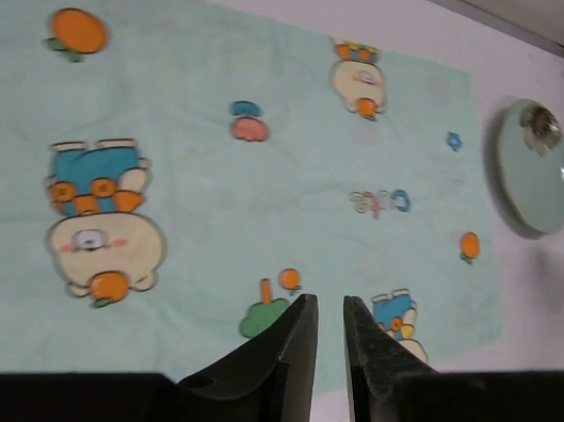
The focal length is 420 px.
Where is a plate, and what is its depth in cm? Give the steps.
Location: (536, 166)
Opposite edges: (529, 100), (544, 234)
Size in pixels = sqrt((544 - 529)^2 + (234 - 100)^2) = 135 px
True size ≈ 19.9 cm
Depth = focal length * true size / size in pixels = 420 * 19.9 / 135 = 61.9 cm
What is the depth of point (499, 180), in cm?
58.1
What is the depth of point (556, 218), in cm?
63.0
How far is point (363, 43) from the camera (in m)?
0.456
